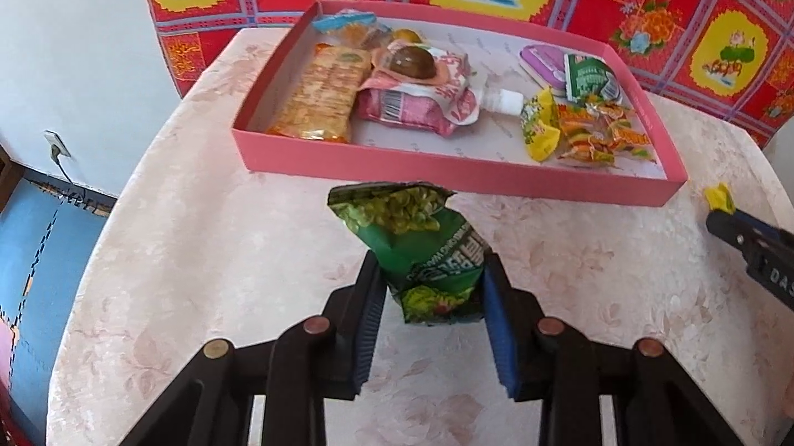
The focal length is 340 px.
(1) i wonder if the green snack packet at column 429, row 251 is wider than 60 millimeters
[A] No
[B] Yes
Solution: [A] No
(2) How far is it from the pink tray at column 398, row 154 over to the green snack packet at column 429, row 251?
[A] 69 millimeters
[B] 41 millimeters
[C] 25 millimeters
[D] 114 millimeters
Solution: [A] 69 millimeters
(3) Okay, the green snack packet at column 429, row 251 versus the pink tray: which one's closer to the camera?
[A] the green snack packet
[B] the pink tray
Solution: [A] the green snack packet
